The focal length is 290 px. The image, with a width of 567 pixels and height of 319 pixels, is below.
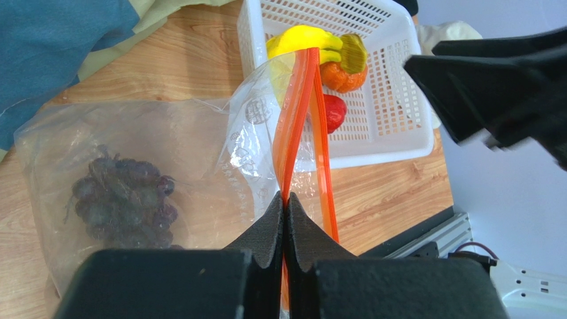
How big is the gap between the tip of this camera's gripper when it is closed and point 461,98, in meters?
0.16

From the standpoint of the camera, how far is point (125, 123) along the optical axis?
11.97 inches

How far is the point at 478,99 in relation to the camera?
0.21m

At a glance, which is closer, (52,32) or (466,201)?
(52,32)

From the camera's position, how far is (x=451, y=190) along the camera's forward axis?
77.5 cm

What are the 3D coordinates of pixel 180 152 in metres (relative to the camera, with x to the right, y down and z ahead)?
(-0.121, -0.011, 0.327)

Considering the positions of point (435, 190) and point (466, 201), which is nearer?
point (435, 190)

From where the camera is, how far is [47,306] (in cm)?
25.2

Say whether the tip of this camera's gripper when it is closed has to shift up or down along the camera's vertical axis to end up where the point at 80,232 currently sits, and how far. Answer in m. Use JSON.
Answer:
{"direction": "down", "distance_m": 0.046}

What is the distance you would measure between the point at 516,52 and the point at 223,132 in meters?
0.30

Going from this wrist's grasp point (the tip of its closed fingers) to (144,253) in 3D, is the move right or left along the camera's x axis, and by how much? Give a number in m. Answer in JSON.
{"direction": "left", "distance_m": 0.016}

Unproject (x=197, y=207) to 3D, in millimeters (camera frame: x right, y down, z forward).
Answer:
(-101, 51, 324)

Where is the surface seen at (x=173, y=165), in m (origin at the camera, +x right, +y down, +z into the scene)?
(-0.127, 0.003, 0.320)

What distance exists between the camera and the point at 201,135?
1.121ft

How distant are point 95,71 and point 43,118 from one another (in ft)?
0.21

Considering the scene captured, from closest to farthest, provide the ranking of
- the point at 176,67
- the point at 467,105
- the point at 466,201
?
the point at 467,105 → the point at 176,67 → the point at 466,201

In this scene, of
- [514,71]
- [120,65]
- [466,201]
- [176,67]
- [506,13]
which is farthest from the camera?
[466,201]

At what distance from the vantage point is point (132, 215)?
28.4cm

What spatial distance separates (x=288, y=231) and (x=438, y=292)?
0.235 feet

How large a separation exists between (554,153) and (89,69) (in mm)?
404

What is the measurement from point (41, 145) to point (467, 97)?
0.36 m

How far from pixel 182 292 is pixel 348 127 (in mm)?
511

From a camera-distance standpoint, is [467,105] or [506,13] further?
[506,13]

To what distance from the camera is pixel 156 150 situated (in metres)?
0.32

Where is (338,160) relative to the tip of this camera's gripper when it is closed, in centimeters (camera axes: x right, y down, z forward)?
(6.2, -2.2, 19.7)

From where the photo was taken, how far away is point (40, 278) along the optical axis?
251 millimetres

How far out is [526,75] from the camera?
17.8cm
